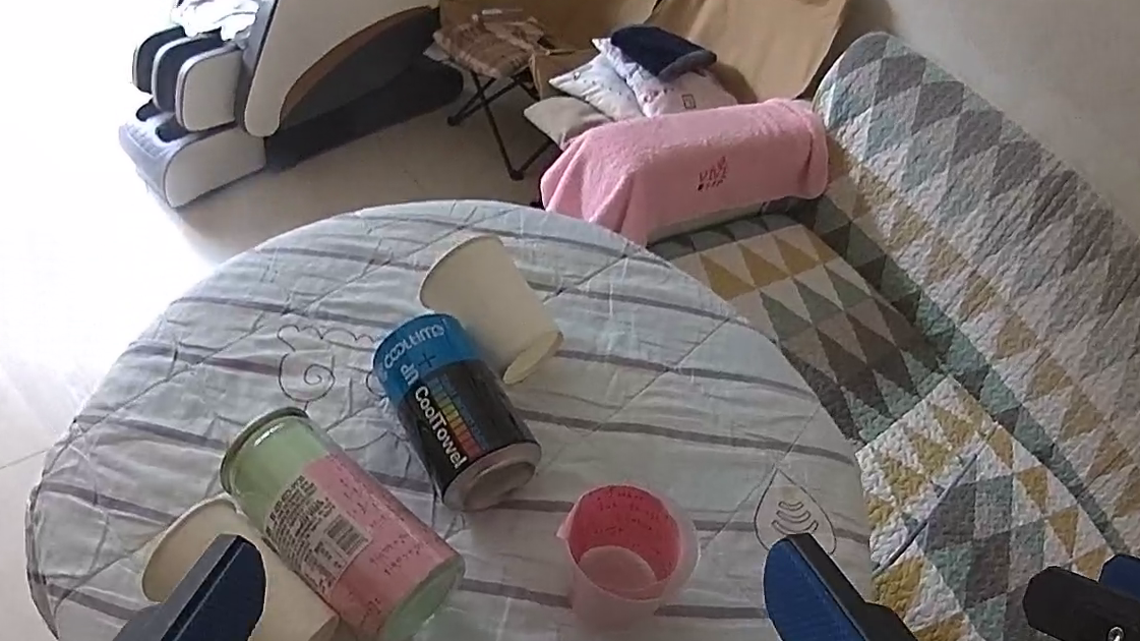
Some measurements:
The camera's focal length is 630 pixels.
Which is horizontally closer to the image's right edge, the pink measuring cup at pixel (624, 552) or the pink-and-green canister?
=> the pink measuring cup
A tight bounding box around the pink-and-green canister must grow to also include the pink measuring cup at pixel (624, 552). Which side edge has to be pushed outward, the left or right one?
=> right
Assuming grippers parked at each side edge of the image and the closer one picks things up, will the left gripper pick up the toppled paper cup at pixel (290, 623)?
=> yes
